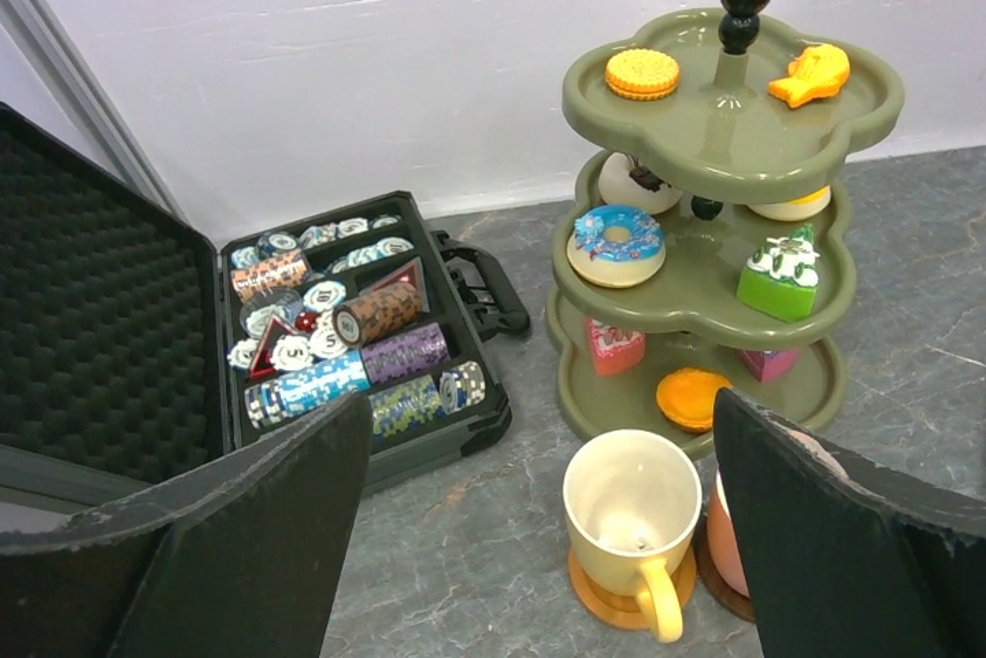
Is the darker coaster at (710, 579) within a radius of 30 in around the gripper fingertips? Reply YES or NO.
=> YES
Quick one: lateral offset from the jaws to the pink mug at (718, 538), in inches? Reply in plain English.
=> Centering the tool tip on the pink mug at (718, 538) calls for a sideways translation of 4.2 in right.
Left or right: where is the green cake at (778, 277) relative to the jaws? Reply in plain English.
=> The side of the gripper that the green cake at (778, 277) is on is the right.
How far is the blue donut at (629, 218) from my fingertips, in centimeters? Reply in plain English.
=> The distance separating the blue donut at (629, 218) from the fingertips is 29.8 cm.
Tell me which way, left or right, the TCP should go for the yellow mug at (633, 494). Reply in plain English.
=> The lateral correction needed for the yellow mug at (633, 494) is to the right.
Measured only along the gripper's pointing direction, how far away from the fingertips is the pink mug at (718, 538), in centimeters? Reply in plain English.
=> To be level with the pink mug at (718, 538), the gripper must still advance 5.0 cm.
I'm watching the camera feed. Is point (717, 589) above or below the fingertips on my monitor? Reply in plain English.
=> In the 2D image, point (717, 589) is below the fingertips.
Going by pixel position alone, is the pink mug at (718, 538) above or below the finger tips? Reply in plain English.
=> In the camera image, the pink mug at (718, 538) is below the finger tips.
